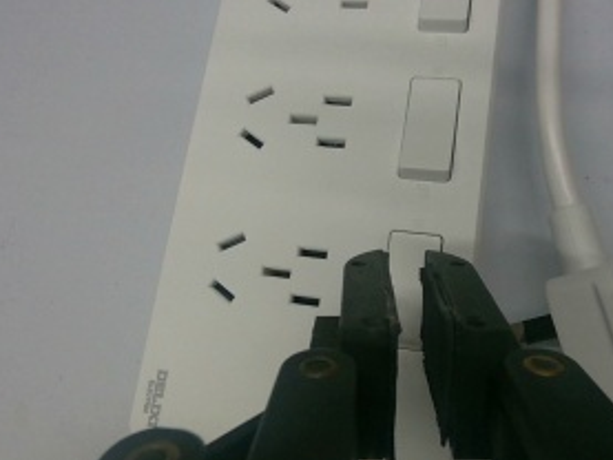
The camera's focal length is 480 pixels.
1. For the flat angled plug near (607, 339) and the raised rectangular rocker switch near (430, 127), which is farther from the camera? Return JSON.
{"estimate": "raised rectangular rocker switch"}
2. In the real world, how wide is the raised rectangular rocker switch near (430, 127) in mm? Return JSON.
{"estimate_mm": 13}
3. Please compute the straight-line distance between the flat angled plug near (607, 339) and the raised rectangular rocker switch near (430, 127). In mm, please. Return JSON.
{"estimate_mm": 68}
